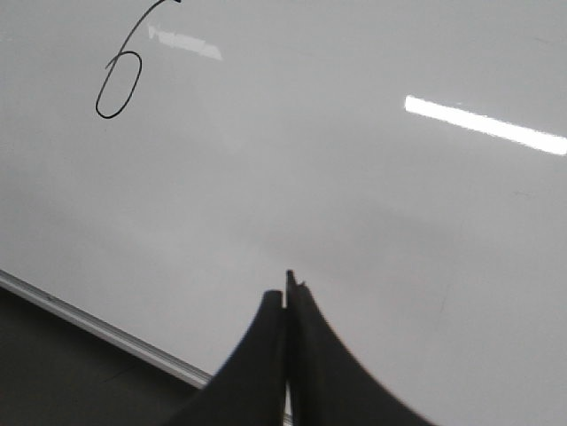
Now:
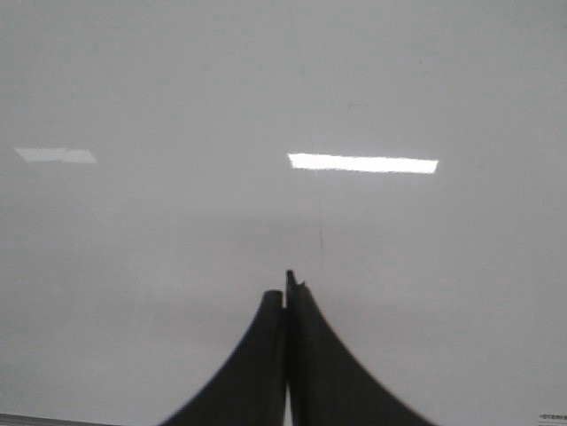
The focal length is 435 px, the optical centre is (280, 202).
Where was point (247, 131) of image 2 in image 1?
[403, 187]
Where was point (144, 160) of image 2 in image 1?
[301, 183]
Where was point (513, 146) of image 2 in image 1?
out of view
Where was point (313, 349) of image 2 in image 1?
on the gripper
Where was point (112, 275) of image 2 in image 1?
[250, 269]
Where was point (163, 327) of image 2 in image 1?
hidden
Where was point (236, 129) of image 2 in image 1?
[393, 181]
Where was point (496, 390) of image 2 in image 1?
out of view
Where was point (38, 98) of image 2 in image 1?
[224, 102]
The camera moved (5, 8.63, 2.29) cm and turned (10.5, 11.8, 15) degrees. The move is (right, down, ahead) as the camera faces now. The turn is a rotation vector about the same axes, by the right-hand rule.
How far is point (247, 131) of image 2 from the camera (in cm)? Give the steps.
Match in image 1: (403, 187)
Lens distortion: small
Without the rotation = (403, 187) rotated by (-10.5, -11.8, -15) degrees = (314, 247)
Disparity in y = 247 - 131 = 116 px
Pixels from centre = 247 - 202 = 45 px
Depth = (focal length × move down - pixels from centre × move ahead) / disparity = (435 × 8.63 - 45 × 2.29) / 116 = (3754.05 - 103.05) / 116 = 3651 / 116 = 31.5 cm
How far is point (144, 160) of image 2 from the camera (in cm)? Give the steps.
Match in image 1: (301, 183)
Lens distortion: small
Without the rotation = (301, 183) rotated by (-10.5, -11.8, -15) degrees = (216, 270)
Disparity in y = 270 - 160 = 110 px
Pixels from centre = 270 - 202 = 68 px
Depth = (focal length × move down - pixels from centre × move ahead) / disparity = (435 × 8.63 - 68 × 2.29) / 110 = (3754.05 - 155.72) / 110 = 3598.33 / 110 = 32.7 cm
